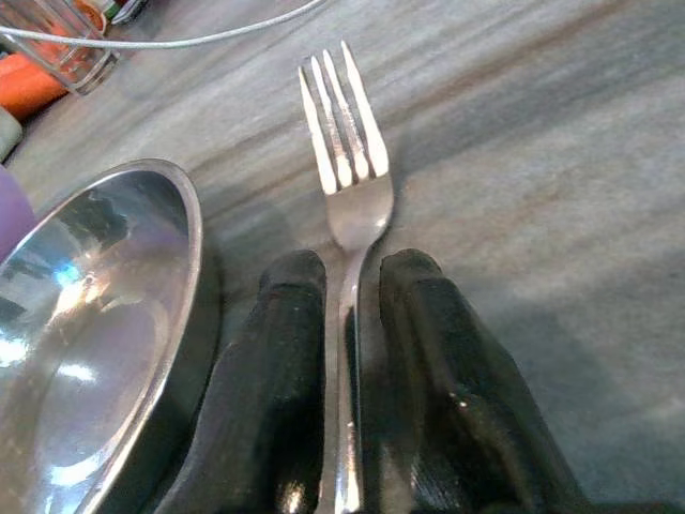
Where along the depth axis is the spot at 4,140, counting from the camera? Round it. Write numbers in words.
Forty-two centimetres
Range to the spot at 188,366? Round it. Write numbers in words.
Ten centimetres
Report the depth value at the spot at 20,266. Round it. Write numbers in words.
Eighteen centimetres
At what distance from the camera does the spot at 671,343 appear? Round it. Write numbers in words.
Seven centimetres
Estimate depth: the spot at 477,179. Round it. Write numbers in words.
Eleven centimetres
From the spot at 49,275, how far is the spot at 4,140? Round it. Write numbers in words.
Thirty-three centimetres
